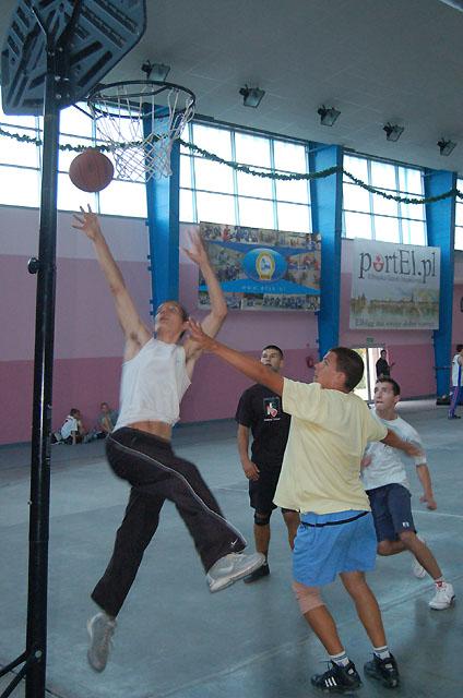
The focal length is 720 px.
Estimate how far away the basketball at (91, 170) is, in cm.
464.1
